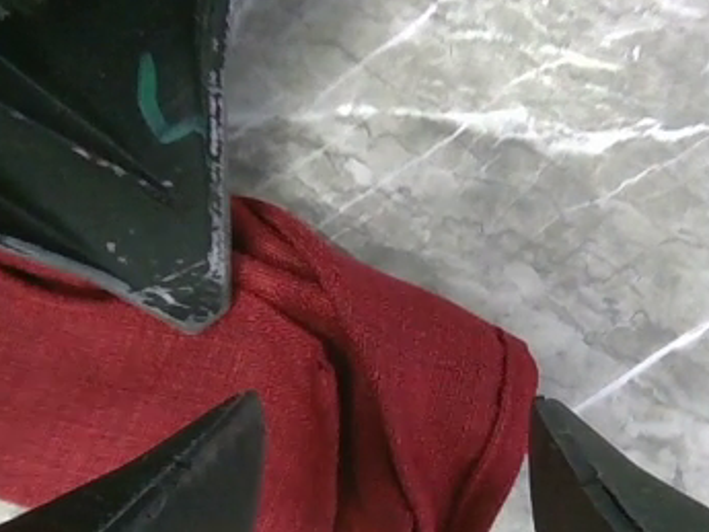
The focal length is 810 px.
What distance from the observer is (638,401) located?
213 mm

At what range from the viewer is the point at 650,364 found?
210 mm

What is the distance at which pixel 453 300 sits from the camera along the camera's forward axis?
20.3 centimetres

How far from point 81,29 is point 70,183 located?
2.9 cm

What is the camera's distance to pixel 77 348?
18.6 centimetres

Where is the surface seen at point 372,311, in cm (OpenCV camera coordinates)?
(0.4, 1.0, 17.8)

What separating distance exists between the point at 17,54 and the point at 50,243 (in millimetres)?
36

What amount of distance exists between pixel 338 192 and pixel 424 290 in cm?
3.2

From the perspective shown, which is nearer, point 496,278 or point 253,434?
point 253,434

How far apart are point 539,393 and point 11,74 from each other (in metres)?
0.143

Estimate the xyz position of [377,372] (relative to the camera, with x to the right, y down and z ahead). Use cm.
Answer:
(0.5, 2.3, 17.6)

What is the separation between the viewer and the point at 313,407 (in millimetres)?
183

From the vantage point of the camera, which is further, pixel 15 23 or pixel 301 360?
pixel 301 360

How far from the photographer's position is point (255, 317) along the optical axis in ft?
0.605

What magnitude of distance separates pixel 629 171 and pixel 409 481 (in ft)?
0.305

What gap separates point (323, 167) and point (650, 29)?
0.084 meters

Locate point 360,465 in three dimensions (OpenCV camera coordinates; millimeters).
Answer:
(2, 46, 184)

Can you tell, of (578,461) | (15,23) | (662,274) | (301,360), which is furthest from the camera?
(662,274)

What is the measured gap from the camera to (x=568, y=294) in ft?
0.670

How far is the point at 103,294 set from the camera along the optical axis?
183 mm

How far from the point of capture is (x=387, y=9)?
18.5cm

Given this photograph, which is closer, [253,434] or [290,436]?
[253,434]

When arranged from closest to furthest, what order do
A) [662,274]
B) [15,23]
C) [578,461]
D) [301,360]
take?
[578,461], [15,23], [301,360], [662,274]
